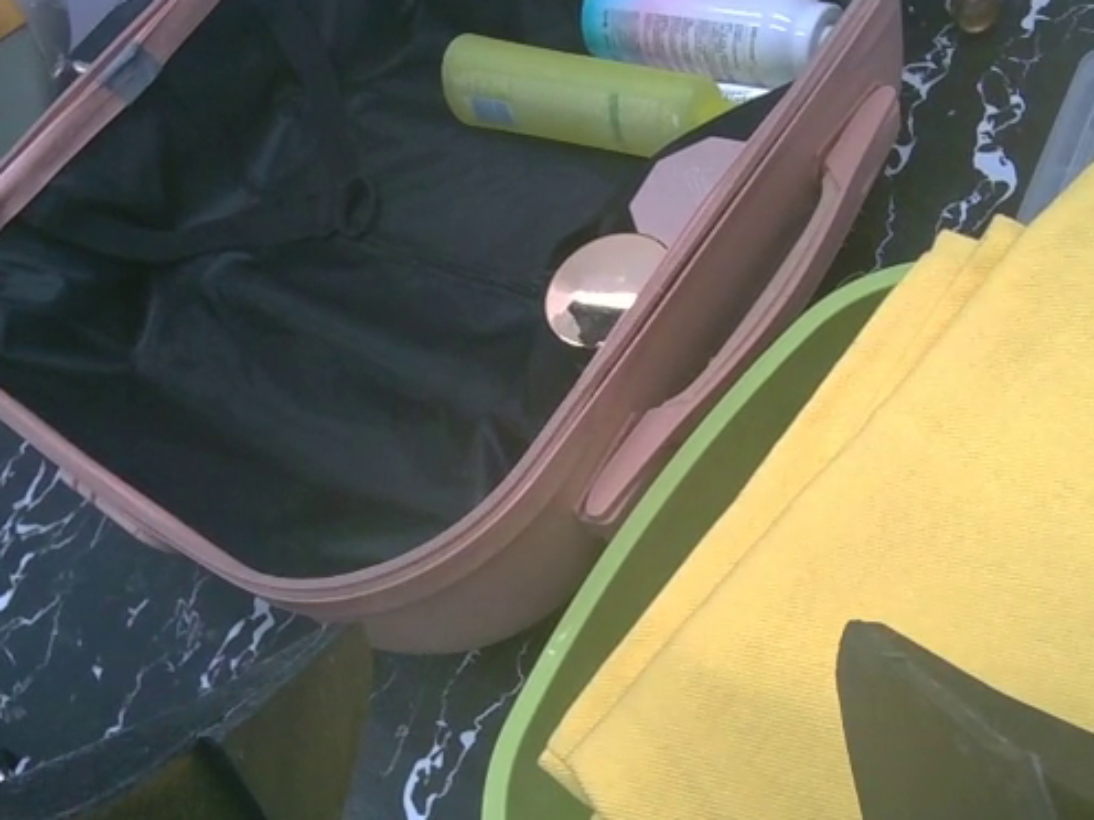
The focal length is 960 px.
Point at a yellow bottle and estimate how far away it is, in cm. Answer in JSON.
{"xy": [576, 100], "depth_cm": 47.3}
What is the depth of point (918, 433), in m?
0.274
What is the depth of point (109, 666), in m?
0.484
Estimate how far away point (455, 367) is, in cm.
47.2
